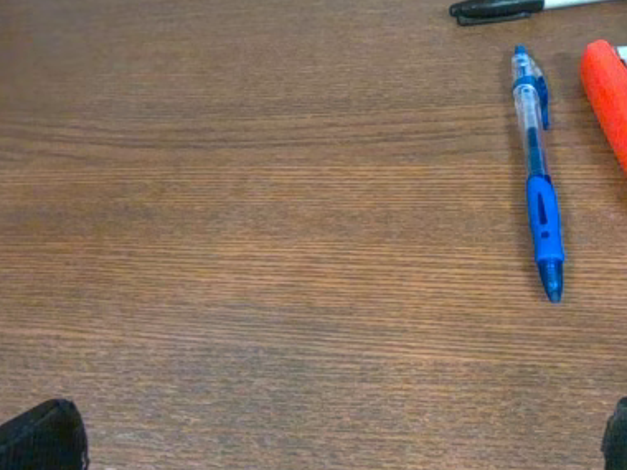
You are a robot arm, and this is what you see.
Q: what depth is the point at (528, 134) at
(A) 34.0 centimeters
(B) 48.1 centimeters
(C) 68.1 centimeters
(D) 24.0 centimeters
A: D
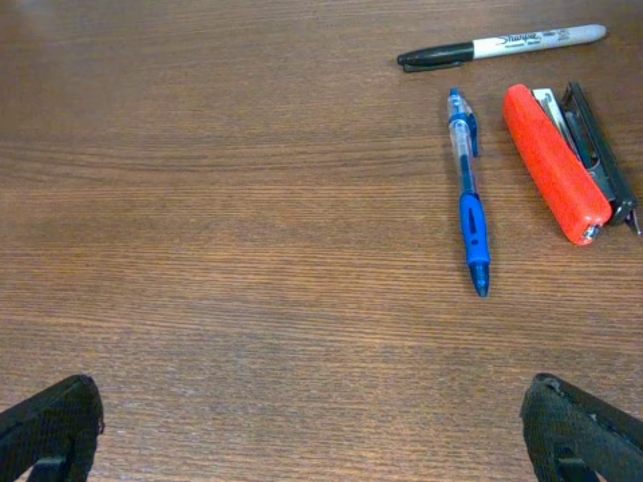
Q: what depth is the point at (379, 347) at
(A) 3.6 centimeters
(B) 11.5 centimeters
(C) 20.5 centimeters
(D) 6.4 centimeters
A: C
